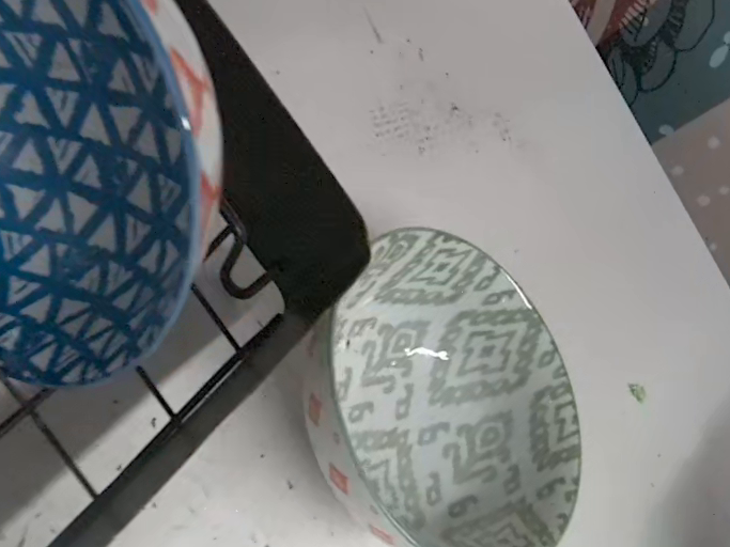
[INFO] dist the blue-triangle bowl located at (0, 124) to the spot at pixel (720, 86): 0.540 meters
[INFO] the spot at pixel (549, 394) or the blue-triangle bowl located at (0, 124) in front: The blue-triangle bowl located at (0, 124)
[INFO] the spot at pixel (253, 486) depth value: 0.254 meters
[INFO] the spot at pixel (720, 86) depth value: 0.598 meters
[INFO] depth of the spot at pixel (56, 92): 0.206 meters
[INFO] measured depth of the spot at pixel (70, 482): 0.211 meters
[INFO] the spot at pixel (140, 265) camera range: 0.205 meters
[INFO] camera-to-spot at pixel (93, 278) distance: 0.209 meters
